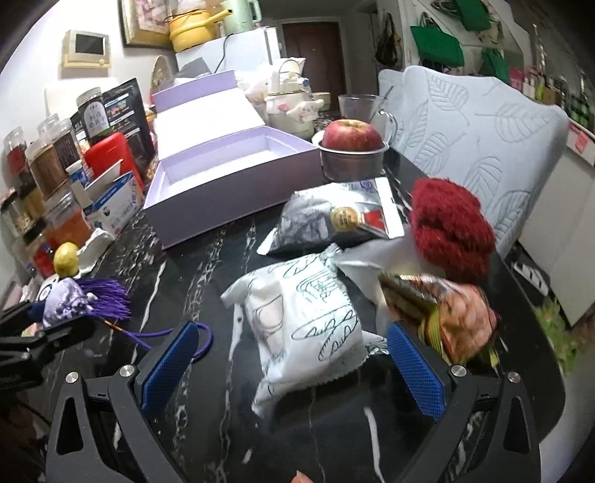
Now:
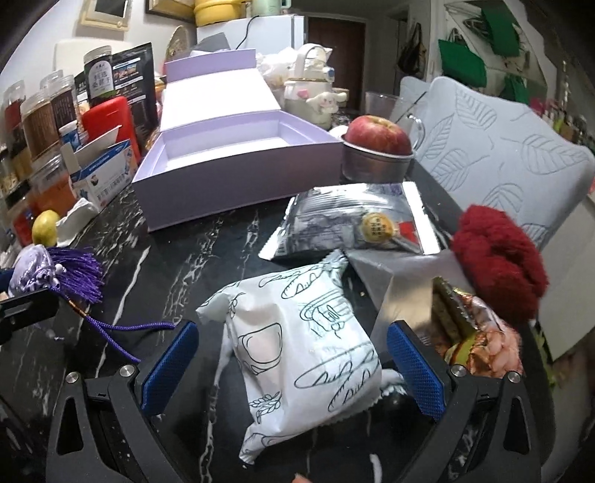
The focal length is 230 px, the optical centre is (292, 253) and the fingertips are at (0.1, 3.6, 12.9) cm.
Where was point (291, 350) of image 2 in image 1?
[289, 314]
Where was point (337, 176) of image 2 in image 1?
[321, 178]
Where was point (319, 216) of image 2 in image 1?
[299, 214]
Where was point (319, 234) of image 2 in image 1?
[300, 229]
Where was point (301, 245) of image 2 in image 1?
[288, 239]
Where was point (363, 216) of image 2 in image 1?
[332, 210]
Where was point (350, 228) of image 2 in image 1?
[323, 222]
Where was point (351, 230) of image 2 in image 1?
[324, 223]
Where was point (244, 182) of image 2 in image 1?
[240, 196]
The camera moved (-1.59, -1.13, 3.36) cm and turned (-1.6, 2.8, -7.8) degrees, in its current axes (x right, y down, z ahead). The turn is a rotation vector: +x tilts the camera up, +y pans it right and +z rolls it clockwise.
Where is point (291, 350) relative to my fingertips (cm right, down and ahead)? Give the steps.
Match in image 1: (289, 314)
Lens distortion: too large to triangulate
Depth ~ 7.8 cm
Right of the camera ~ -0.1 cm
Down from the camera ~ 3.5 cm
Offset = (right, down, depth) - fingertips = (-0.1, 3.5, 7.8) - (0.1, 3.6, 12.9) = (-0.2, -0.1, -5.1) cm
If I closed now, would that point be between the fingertips? maybe
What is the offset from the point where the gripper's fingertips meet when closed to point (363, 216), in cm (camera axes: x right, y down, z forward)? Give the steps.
Match in image 1: (332, 210)
Lens distortion: small
Corrected for the turn = (332, 210) rotated by (1.6, -2.8, 7.8) degrees = (327, 209)
Disparity in x = 327 - 363 = -36 px
Pixels from centre = 327 - 292 = 35 px
Depth = (focal length * move right - pixels from centre * move ahead) / disparity = (230 * (-1.59) - 35 * 3.36) / (-36) = (-365.7 - 117.6) / (-36) = -483.3 / (-36) = 13.4 cm
Right of the camera ~ 4.3 cm
Down from the camera ~ -2.3 cm
Offset = (right, down, depth) - fingertips = (4.3, -2.3, 13.4) - (0.1, 3.6, 12.9) = (4.2, -5.9, 0.5) cm
If I closed now, would that point be between the fingertips? no
